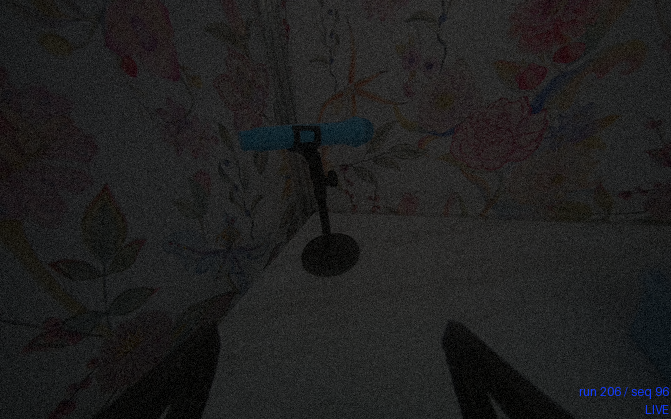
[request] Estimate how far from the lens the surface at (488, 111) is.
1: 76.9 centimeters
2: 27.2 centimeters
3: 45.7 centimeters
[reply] 3
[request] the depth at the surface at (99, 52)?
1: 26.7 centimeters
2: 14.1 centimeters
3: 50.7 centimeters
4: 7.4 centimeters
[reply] 1
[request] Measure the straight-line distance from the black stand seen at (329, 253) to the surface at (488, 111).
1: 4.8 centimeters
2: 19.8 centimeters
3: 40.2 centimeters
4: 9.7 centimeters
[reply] 3
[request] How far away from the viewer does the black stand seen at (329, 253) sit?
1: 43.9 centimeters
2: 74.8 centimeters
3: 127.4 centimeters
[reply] 1
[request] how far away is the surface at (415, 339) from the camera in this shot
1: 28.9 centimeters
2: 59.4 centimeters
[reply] 1
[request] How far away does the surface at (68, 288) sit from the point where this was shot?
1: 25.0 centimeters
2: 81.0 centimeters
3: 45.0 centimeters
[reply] 1
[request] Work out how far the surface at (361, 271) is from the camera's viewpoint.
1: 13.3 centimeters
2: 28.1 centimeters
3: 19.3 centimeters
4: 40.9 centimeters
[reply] 4
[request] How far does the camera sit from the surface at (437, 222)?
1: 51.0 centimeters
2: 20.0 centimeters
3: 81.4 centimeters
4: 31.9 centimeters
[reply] 1
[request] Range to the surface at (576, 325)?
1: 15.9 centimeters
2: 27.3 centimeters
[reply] 2
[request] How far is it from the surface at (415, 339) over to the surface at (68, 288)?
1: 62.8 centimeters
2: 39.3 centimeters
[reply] 2
